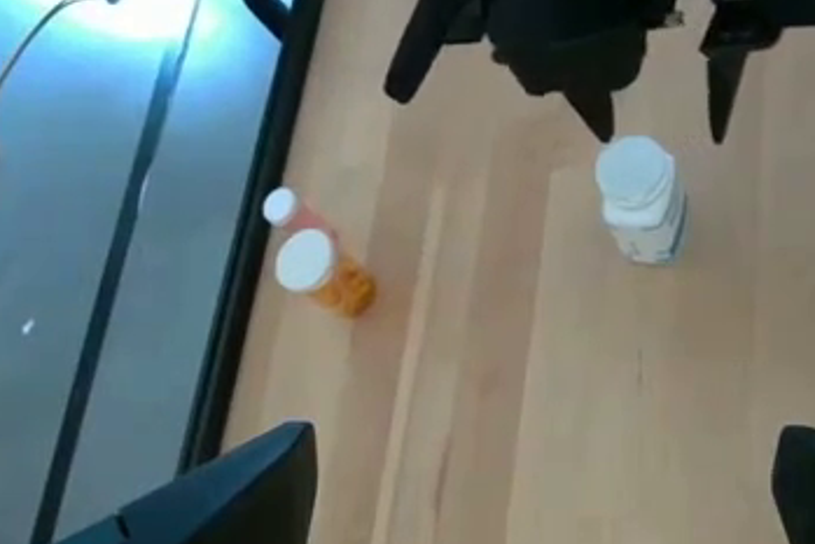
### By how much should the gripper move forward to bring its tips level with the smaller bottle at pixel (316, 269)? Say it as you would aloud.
Forty centimetres.

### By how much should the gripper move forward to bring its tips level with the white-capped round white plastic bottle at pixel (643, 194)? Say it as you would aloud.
Thirty-two centimetres.

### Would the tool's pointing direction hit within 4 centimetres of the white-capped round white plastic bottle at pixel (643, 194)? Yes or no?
No.

